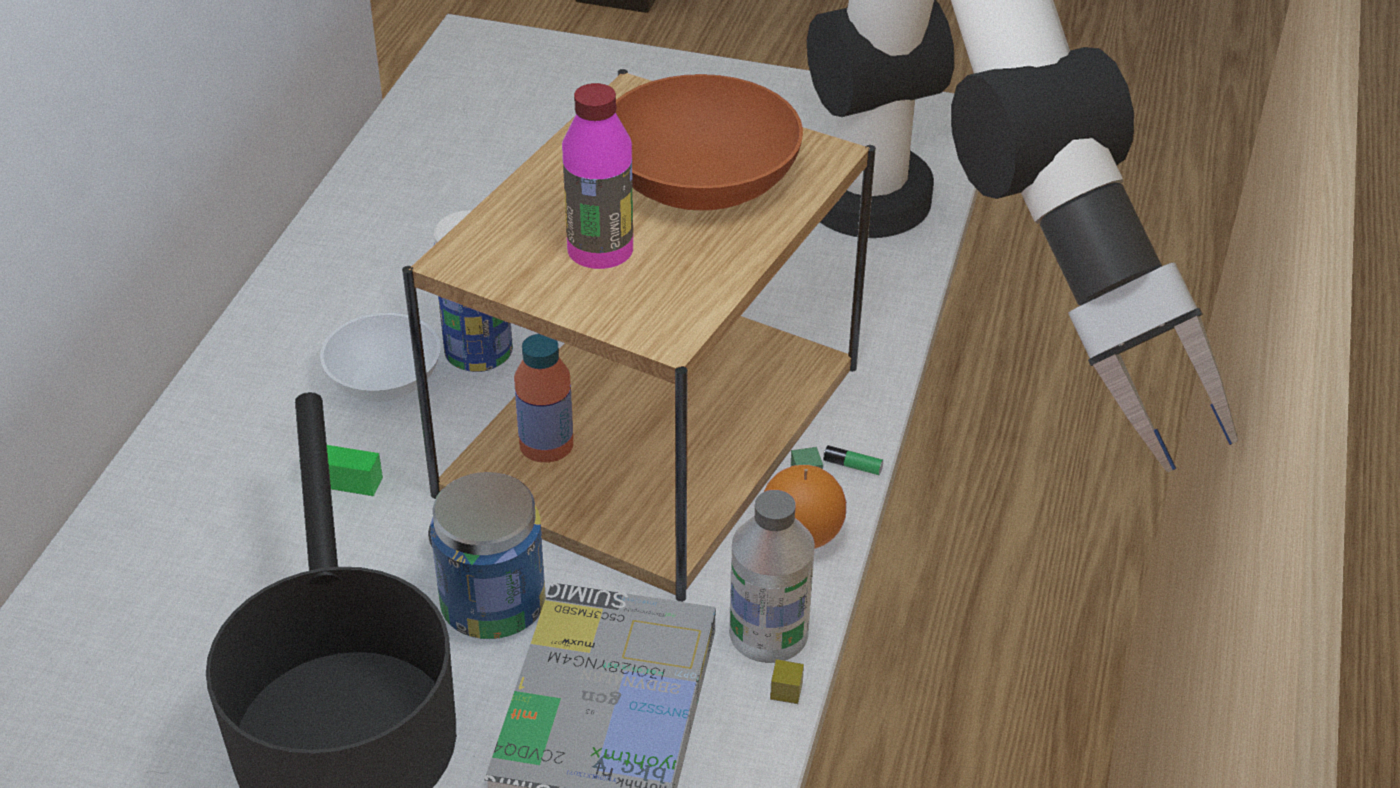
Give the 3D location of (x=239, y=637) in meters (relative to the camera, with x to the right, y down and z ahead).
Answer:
(-0.335, 0.177, 1.339)

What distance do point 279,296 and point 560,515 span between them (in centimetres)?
41.5

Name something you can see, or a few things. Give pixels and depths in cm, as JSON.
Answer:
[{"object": "bottle", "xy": [543, 401], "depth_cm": 151.1}]

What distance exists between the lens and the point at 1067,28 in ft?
12.318

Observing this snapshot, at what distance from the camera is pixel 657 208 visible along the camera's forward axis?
144.9cm

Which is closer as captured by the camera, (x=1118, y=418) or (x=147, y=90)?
(x=147, y=90)

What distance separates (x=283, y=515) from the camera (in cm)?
153.1

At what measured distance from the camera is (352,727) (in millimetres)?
1364

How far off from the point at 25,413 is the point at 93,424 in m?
0.119

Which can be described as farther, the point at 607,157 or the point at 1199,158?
the point at 1199,158

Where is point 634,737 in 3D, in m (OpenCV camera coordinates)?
(-0.047, 0.248, 1.327)

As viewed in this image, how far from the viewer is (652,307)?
135.8 cm

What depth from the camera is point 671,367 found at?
130.9 centimetres

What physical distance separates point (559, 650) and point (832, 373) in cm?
40.2

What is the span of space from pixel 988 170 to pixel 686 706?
47.6 cm

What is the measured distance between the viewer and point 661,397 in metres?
1.620

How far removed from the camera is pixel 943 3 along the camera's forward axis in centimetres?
382.5

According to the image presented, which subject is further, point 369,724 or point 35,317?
point 35,317
